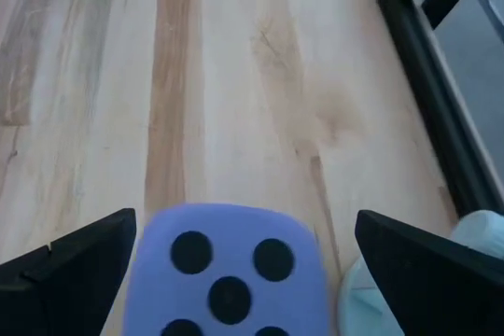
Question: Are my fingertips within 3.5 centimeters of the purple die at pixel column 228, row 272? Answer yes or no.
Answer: Yes

